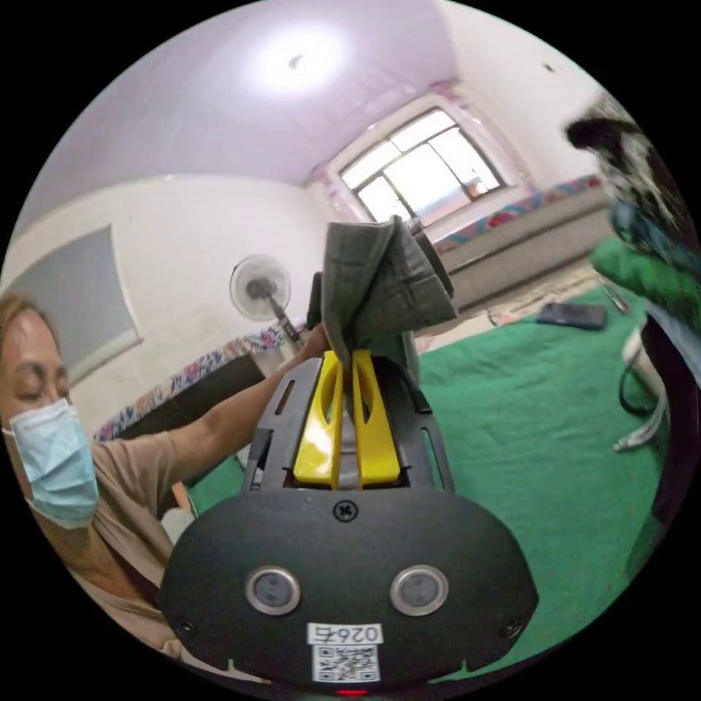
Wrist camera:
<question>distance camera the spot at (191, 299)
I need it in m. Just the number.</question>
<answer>1.27</answer>
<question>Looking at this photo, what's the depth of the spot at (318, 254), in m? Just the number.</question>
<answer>2.48</answer>
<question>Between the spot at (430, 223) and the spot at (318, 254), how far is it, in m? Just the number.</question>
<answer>1.65</answer>
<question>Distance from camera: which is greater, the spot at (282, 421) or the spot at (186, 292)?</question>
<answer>spot at (186, 292)</answer>
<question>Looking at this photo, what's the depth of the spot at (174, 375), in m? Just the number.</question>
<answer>1.03</answer>
